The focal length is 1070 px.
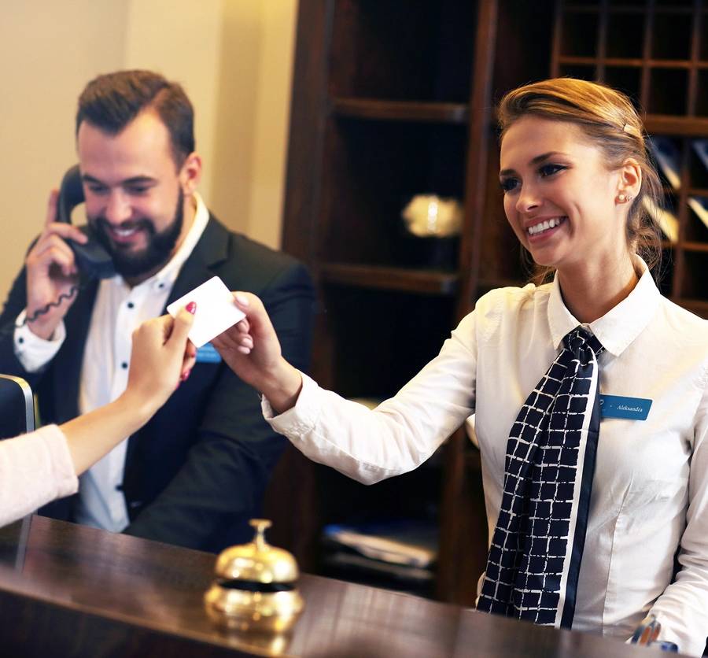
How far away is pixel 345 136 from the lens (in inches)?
135

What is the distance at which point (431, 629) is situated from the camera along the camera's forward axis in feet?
4.24

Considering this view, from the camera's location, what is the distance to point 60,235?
3.02 m

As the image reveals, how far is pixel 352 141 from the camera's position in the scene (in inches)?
136

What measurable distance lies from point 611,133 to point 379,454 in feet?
2.35

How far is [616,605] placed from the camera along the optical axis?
1815 millimetres

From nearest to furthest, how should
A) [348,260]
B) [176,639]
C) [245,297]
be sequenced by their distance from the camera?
[176,639] → [245,297] → [348,260]

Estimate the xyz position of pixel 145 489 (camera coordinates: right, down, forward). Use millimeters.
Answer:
(-565, 435, 2898)

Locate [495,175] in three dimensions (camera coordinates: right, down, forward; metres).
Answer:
(0.41, -0.45, 3.15)

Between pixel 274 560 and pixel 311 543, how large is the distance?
225 cm

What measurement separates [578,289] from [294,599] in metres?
0.94

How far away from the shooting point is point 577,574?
1.82 m

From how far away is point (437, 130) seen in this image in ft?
12.3

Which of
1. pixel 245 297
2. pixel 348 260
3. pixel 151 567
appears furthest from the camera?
pixel 348 260

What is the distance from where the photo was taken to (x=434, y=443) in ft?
6.64

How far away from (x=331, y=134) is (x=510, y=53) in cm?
60

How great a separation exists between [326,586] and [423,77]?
262cm

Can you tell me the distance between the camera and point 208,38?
11.6 ft

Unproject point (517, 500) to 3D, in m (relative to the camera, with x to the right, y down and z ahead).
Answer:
(0.29, 0.30, 1.89)

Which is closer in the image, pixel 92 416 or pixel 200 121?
pixel 92 416

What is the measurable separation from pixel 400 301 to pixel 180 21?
47.0 inches

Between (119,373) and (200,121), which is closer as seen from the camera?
(119,373)

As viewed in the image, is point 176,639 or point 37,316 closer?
point 176,639
